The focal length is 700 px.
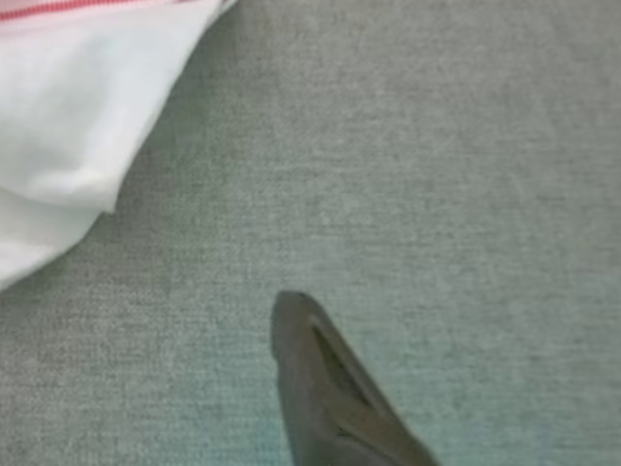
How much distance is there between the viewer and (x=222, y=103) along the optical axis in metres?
0.169

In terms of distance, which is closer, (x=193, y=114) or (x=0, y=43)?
(x=0, y=43)

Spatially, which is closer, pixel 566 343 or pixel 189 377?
pixel 189 377

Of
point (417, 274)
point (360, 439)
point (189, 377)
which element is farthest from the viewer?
point (417, 274)

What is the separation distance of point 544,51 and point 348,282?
8.6cm

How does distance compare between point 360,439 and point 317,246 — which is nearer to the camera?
point 360,439

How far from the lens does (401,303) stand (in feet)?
0.507

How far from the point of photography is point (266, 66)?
177 millimetres

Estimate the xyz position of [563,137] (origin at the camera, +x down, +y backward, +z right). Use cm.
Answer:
(-2.2, -18.4, 5.7)

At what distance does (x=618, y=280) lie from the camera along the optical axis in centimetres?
16.8

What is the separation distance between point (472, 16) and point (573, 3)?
29 millimetres

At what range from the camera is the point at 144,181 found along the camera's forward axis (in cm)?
15.4

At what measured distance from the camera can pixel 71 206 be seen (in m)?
0.133

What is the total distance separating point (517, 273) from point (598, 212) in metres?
0.026

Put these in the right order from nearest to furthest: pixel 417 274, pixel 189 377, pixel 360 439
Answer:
pixel 360 439
pixel 189 377
pixel 417 274

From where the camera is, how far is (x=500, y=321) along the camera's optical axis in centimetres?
15.7

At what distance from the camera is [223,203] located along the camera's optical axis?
0.511ft

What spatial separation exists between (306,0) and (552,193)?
76mm

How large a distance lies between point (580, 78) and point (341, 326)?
0.093 meters

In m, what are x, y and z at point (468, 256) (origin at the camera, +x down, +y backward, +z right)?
(0.005, -0.163, 0.032)

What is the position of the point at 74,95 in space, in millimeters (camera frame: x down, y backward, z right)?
(-28, -134, -46)

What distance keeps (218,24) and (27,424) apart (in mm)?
109

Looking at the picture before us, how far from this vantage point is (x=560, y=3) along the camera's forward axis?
208mm
